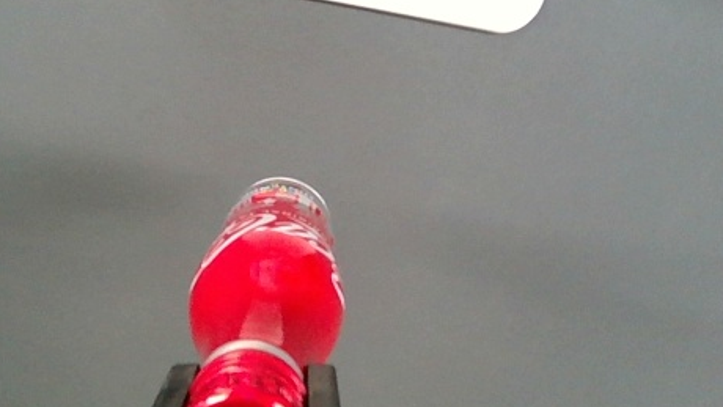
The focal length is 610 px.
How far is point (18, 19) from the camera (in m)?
0.549
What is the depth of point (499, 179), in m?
0.619
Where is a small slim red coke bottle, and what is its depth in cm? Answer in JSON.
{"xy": [266, 304], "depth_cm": 17.0}
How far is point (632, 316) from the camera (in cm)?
67.7
